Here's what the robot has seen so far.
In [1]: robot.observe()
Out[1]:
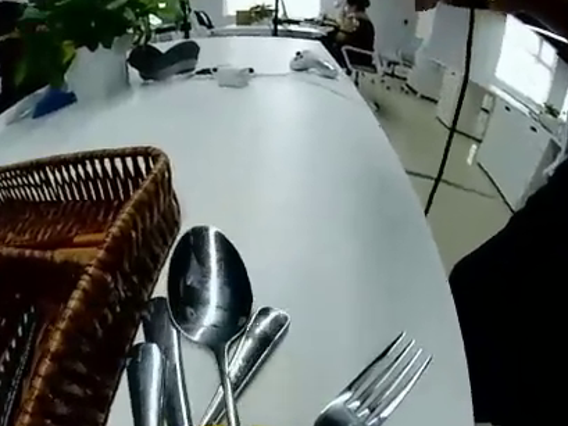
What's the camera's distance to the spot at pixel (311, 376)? 12.3 cm
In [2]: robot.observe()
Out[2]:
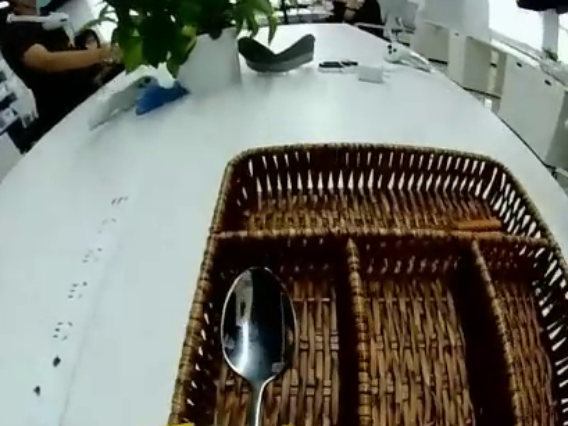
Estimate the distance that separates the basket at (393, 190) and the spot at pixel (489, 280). 13.2 cm
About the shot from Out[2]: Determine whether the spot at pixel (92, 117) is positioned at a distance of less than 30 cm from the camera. no
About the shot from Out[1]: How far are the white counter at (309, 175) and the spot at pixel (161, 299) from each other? 16.6 cm
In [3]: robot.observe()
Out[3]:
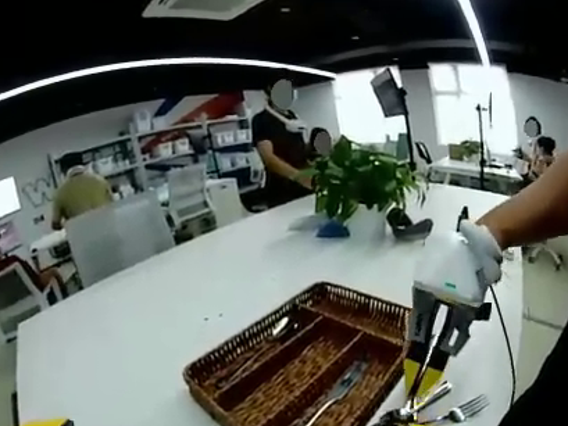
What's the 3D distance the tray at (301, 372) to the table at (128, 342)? 40.2 cm
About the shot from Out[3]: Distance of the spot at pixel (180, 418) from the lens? 33.7 cm
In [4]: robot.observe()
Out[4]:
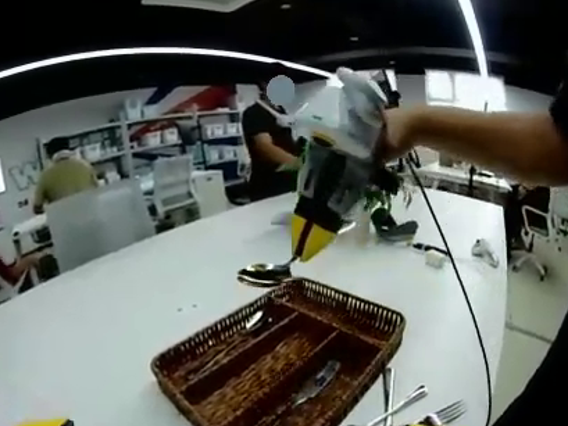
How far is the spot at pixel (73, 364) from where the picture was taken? 39.6 cm
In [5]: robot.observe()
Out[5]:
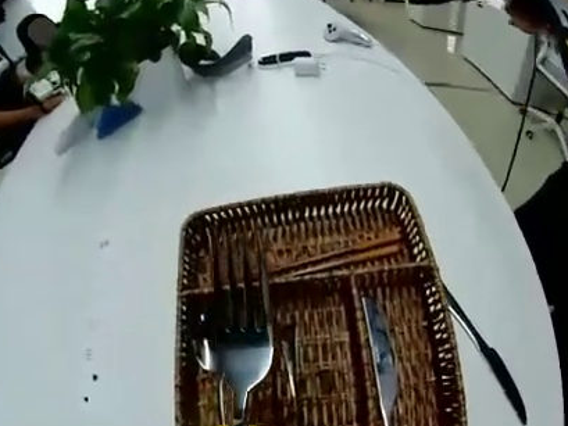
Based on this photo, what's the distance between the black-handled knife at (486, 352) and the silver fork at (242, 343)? 28.0 cm
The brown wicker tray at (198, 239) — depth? 33.0 cm
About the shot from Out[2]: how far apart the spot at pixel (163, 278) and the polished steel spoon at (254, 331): 12.5 cm
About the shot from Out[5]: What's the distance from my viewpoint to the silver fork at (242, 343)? 12.5 cm
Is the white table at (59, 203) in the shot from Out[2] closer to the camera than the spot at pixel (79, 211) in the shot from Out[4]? yes
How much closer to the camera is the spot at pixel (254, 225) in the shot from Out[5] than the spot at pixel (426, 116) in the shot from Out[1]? 268.6 cm
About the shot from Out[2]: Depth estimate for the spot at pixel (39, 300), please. 21.3 cm
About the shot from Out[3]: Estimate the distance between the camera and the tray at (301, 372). 42.0 cm
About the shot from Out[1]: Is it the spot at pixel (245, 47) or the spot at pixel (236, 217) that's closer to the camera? the spot at pixel (236, 217)
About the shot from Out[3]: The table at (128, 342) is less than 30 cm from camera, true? no
